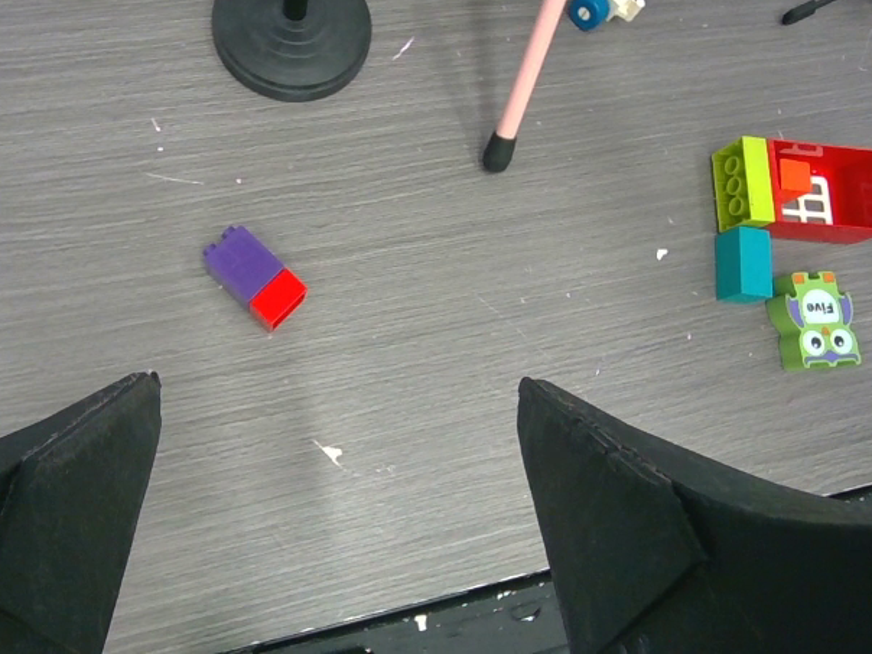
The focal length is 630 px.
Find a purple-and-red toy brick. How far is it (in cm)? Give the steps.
Pixel: (247, 270)
Opposite edges: (219, 242), (291, 311)
Size in the image = √((291 - 219)² + (311 - 242)²) = 100 px
True size ≈ 6.0 cm
Depth = focal length · true size / size in the image = 630 · 6.0 / 100 = 37.8 cm
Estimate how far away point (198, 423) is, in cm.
38.5
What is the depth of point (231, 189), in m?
0.42
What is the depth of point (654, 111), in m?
0.48
